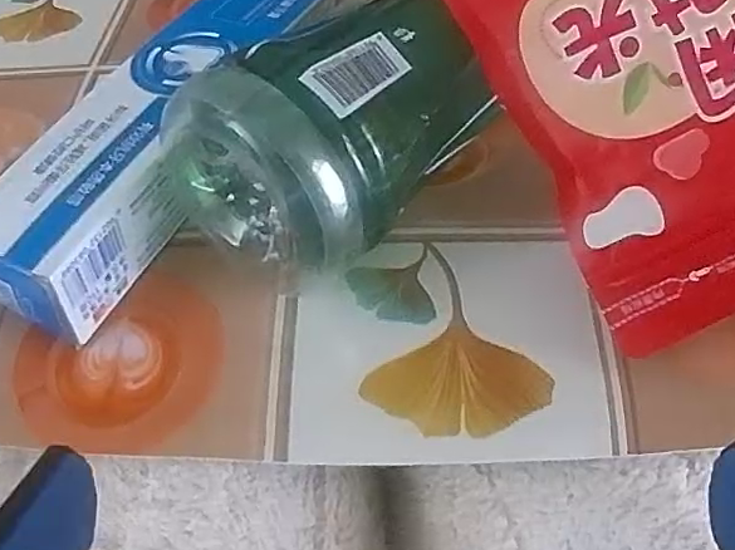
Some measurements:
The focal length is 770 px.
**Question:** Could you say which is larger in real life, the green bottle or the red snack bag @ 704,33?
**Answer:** The red snack bag

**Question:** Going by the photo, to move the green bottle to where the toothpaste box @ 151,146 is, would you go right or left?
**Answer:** Left

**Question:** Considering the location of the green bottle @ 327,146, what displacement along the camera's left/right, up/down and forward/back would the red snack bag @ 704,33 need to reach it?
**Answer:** Left: 0.102 m, down: 0.034 m, back: 0.007 m

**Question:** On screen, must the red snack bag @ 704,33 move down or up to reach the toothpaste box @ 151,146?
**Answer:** Down

